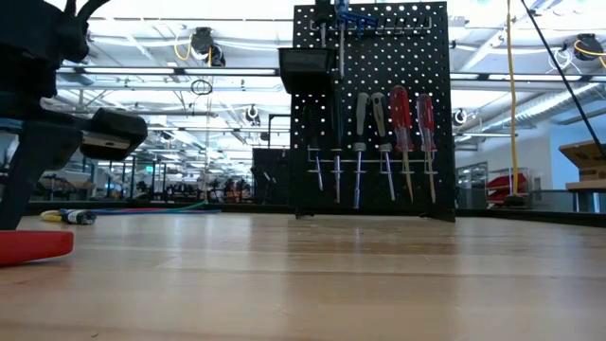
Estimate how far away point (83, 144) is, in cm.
25.8
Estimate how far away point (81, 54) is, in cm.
18.8
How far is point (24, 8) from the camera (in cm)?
16.0
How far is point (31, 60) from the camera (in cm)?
17.3
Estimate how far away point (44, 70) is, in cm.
18.7
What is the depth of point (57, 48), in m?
0.173
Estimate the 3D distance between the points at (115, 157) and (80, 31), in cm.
11.7
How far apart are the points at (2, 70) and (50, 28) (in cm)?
5.3
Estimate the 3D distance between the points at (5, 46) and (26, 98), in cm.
5.7
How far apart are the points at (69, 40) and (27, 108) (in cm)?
6.2
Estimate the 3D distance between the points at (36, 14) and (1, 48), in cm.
2.5
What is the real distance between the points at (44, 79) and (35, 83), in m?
0.007
